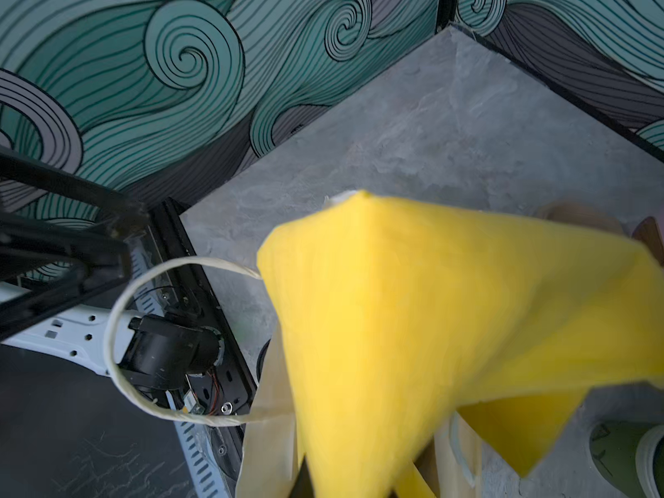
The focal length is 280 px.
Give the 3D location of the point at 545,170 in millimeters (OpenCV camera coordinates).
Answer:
(359, -123, 458)

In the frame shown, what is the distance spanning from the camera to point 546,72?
1.766 ft

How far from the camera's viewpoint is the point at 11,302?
100 millimetres

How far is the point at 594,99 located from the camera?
495 mm

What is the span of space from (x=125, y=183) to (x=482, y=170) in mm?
643

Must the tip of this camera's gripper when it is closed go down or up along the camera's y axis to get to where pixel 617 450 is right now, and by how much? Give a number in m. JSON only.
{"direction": "down", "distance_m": 0.141}

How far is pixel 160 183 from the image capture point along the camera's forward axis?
1.841 ft

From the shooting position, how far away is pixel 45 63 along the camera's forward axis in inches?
14.29

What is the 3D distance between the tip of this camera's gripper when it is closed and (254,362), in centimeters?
38.5

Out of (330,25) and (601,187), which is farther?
(330,25)

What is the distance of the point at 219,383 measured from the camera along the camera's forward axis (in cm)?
43.2

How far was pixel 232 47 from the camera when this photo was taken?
0.46 m

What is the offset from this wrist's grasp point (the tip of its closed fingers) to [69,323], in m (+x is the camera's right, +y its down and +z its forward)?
(-0.269, 0.022, 0.200)

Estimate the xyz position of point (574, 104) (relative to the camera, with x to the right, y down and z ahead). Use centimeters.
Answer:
(45.0, -25.1, 50.2)

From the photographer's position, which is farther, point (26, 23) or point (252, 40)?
point (252, 40)

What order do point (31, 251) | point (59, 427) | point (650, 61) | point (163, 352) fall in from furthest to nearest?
point (59, 427) > point (650, 61) > point (163, 352) > point (31, 251)

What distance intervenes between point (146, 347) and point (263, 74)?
460mm

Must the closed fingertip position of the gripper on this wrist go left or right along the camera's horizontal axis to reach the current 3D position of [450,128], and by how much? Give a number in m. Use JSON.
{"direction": "right", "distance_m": 0.224}

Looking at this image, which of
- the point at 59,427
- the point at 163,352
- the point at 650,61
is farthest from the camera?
the point at 59,427

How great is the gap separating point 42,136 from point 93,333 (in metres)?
0.30

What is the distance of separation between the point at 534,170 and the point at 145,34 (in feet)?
2.05

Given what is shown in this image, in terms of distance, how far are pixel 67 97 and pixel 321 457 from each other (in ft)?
1.79

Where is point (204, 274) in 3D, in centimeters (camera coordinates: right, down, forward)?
(-22.9, 4.3, 51.5)

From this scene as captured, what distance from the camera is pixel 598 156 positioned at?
45.0 centimetres

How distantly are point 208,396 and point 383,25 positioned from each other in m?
0.73

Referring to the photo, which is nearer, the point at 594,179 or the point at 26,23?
the point at 26,23

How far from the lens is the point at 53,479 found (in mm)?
439
